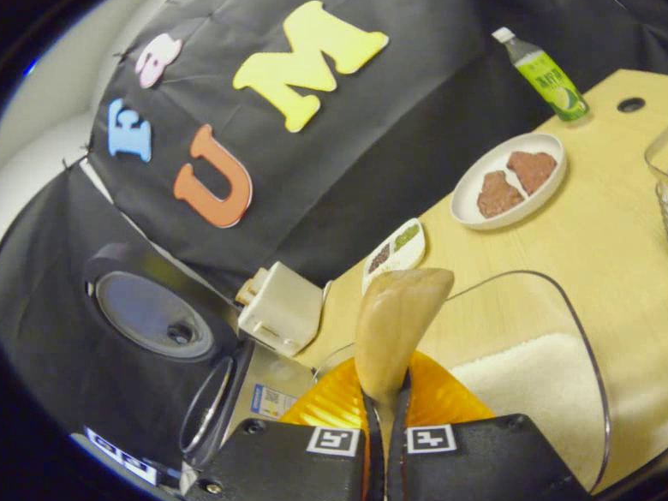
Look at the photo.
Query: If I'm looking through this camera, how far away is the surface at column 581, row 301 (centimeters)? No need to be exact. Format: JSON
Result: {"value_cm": 15}
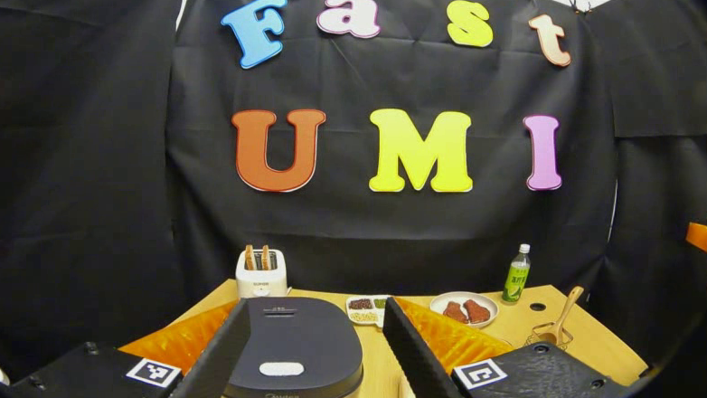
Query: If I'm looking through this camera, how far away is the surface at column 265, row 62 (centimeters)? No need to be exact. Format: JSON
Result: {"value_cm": 82}
